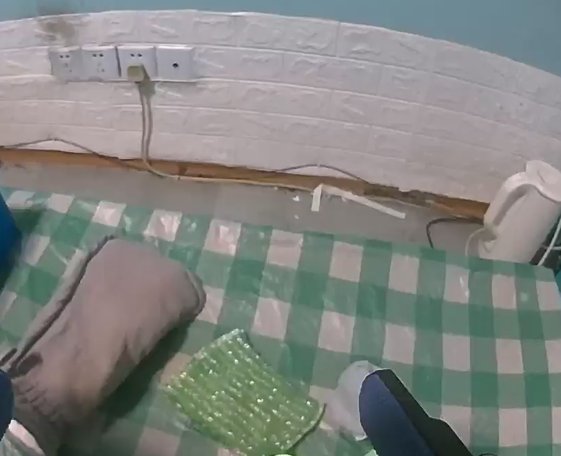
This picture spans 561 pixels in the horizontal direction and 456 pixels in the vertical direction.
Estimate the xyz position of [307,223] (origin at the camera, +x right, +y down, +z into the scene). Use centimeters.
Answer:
(5.9, -1.1, 94.9)

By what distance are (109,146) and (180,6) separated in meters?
0.42

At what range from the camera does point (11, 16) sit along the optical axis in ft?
2.34

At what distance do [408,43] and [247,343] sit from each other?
2.190ft

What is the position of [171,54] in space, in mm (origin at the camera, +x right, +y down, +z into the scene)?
(-207, -357, 796)

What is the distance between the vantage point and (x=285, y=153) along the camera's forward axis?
96.5 centimetres

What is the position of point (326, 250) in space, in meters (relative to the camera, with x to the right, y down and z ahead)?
(0.043, 0.020, 0.400)

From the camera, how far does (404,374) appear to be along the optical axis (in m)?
0.34

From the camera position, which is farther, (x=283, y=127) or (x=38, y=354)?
(x=283, y=127)

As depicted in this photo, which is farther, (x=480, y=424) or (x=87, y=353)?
(x=480, y=424)

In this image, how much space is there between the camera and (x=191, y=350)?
0.33 m

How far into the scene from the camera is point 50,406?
0.758 feet

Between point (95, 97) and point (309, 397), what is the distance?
0.83m

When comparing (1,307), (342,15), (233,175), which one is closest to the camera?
(1,307)

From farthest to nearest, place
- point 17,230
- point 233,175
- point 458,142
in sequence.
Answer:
1. point 233,175
2. point 458,142
3. point 17,230

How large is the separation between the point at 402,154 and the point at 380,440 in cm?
90.7

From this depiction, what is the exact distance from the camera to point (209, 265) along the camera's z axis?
15.05 inches

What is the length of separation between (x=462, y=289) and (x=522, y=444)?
0.533ft

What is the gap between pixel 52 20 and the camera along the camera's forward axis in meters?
0.73

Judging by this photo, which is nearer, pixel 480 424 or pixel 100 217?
pixel 480 424

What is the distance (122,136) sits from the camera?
0.95 metres

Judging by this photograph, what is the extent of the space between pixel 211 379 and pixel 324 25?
67.1 cm

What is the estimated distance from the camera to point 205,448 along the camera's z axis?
0.28 m
